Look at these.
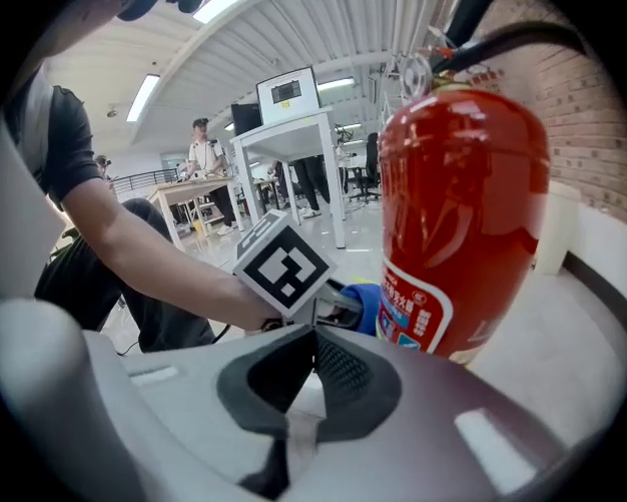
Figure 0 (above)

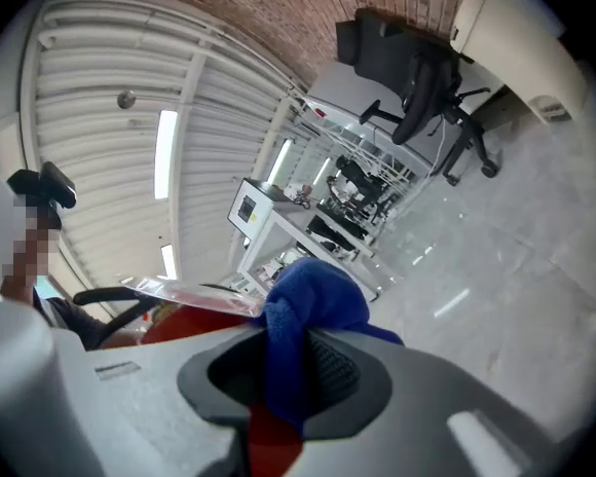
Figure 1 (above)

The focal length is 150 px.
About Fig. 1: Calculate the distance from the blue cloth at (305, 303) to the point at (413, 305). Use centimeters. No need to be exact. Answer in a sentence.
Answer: distance from the blue cloth at (305, 303) to the point at (413, 305) is roughly 56cm
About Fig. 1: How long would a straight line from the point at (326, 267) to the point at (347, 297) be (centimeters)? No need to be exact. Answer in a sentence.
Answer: The distance from the point at (326, 267) to the point at (347, 297) is 3cm.
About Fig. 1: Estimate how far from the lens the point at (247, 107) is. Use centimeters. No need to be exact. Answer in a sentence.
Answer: From where the picture was taken, the point at (247, 107) is about 222cm away.
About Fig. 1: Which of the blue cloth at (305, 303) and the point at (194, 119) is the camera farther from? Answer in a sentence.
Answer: Comparing how far the blue cloth at (305, 303) and the point at (194, 119) are from the camera, the farther is the point at (194, 119).
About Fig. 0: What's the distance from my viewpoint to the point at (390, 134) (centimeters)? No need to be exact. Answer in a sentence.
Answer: Along the camera's viewing axis, the point at (390, 134) is 8cm out.
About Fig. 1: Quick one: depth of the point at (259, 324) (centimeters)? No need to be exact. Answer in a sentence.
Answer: The range from the camera to the point at (259, 324) is 9cm.
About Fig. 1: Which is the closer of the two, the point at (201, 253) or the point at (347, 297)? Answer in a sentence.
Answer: Between the point at (201, 253) and the point at (347, 297), the one closer to the camera is the point at (347, 297).
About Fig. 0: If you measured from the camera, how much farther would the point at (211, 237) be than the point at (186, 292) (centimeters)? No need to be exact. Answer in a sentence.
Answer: The point at (211, 237) is more remote from the camera than the point at (186, 292) by 196cm.
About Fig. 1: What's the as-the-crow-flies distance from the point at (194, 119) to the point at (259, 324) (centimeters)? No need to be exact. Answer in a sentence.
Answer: The Euclidean distance from the point at (194, 119) to the point at (259, 324) measures 286cm.
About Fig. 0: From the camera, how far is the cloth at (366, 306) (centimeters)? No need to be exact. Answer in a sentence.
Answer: The cloth at (366, 306) is at a depth of 18cm.
